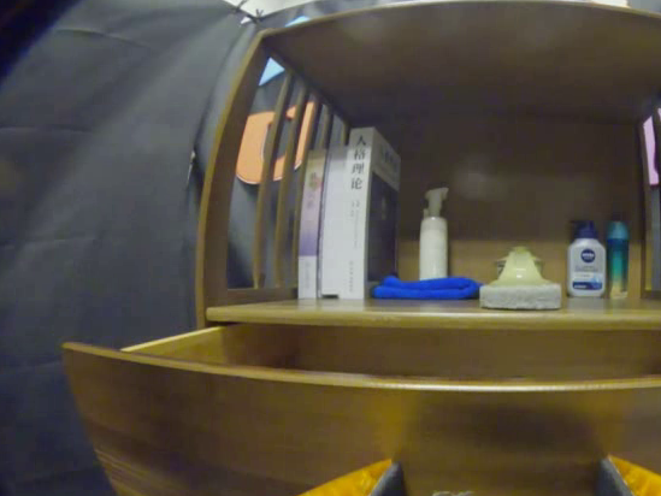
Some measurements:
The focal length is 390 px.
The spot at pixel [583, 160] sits fifty-five centimetres from the camera.
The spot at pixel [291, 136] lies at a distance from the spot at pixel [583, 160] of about forty-eight centimetres.
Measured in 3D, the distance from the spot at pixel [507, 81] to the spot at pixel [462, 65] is eight centimetres.
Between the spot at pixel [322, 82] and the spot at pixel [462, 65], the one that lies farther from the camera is the spot at pixel [322, 82].
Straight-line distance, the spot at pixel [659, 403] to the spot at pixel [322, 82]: sixty-three centimetres.
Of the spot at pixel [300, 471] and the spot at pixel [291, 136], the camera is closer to the spot at pixel [300, 471].
